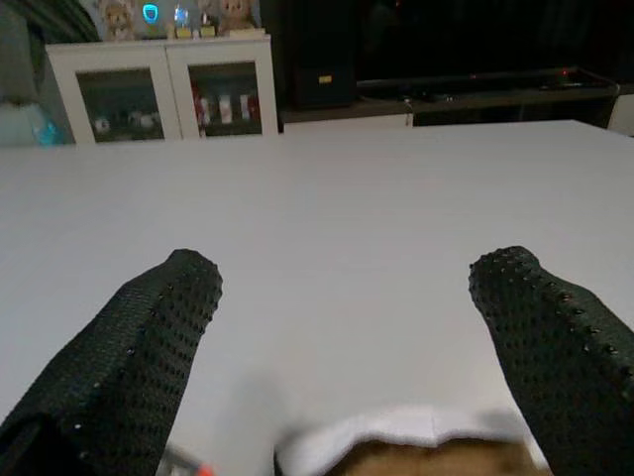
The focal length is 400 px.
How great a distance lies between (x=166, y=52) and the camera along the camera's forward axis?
119.2 centimetres

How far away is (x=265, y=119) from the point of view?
4.367 ft

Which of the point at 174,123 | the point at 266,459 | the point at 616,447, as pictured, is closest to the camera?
the point at 616,447

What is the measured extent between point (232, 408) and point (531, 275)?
12.5cm

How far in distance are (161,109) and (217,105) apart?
177 mm

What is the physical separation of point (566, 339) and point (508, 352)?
2.1 centimetres

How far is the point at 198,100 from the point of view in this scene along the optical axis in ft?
4.267

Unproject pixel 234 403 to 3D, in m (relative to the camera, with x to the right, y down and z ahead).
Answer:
(-0.033, 0.067, 0.161)

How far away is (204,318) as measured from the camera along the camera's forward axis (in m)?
0.095

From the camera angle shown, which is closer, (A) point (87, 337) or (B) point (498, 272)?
(A) point (87, 337)

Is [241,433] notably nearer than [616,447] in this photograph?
No

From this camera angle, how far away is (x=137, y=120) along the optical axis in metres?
1.285

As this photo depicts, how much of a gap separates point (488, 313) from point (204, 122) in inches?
54.18

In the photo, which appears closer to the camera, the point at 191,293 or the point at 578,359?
the point at 578,359

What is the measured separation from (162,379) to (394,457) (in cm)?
8.0

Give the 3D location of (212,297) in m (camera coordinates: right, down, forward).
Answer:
(-0.026, 0.015, 0.100)

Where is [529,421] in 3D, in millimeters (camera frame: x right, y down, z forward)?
(44, 38, 82)

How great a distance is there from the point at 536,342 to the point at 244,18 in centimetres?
157.6

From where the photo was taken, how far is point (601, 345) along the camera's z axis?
0.062m

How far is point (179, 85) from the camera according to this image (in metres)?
1.241

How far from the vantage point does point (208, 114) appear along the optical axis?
4.398 ft

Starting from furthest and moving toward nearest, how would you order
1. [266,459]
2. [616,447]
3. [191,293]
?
[266,459] > [191,293] > [616,447]

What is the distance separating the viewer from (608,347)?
62mm
